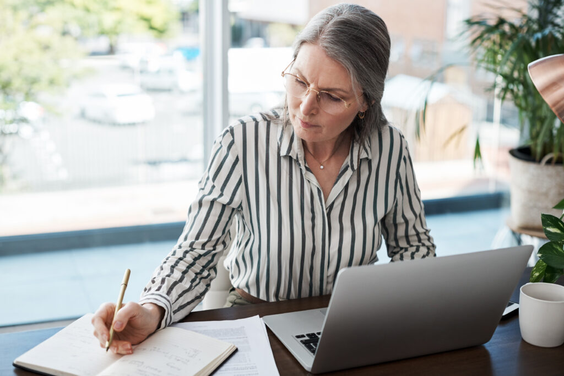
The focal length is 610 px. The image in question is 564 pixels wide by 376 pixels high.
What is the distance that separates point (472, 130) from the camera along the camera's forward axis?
4242 mm

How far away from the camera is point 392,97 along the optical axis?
3822 mm

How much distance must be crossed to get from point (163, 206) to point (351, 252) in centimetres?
215

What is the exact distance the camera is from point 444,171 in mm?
4281

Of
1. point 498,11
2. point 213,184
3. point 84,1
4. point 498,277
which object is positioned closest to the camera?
point 498,277

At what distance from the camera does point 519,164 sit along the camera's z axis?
3221 mm

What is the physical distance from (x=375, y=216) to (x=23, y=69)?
205 cm

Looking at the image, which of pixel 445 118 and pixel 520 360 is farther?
pixel 445 118

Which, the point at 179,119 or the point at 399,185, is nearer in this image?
the point at 399,185

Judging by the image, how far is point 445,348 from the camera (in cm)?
118

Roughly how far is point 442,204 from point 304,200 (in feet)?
10.0

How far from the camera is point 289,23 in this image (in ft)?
10.8

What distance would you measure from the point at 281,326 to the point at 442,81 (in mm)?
3126

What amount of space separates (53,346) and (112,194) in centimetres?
228

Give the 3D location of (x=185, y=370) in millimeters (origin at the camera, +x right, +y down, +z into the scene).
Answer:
(-167, 317, 1052)

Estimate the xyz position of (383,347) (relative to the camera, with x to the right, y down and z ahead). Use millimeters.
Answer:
(185, 291, 1106)

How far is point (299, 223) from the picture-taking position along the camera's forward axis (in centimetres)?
152

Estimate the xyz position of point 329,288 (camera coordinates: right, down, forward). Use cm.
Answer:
(12, 26, 157)

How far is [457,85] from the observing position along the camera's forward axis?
160 inches

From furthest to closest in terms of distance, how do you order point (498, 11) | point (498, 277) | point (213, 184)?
point (498, 11) → point (213, 184) → point (498, 277)

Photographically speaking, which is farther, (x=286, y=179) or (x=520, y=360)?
(x=286, y=179)

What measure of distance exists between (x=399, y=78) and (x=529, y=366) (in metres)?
2.88

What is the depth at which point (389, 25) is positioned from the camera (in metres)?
3.68
